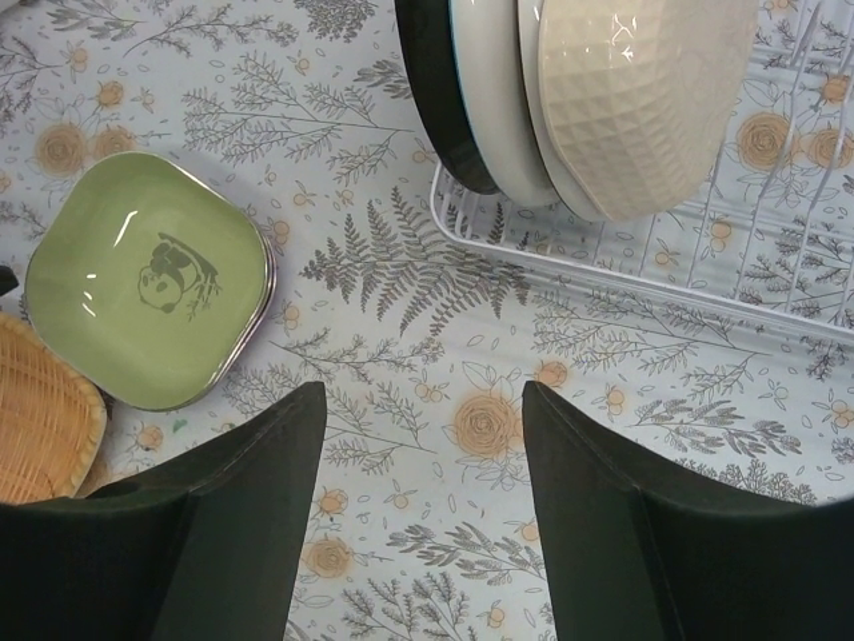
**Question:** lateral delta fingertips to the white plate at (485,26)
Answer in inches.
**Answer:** 0.9 inches right

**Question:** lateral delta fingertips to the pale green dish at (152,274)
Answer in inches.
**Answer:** 7.4 inches left

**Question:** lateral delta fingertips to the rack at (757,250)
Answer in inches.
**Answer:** 8.6 inches right

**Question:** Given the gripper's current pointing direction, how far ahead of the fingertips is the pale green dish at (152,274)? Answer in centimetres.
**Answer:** 17.6 centimetres

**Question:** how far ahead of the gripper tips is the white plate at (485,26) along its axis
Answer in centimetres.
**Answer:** 12.7 centimetres

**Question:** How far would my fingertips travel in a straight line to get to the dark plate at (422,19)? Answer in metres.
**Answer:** 0.140 metres

